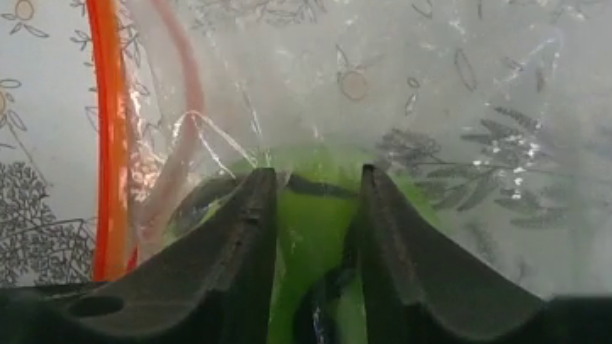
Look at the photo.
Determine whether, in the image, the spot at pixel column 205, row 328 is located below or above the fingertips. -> Below.
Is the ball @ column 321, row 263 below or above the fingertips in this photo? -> Below.
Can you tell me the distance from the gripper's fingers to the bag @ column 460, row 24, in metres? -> About 0.074m.
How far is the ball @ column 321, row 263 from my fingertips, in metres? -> About 0.018m.
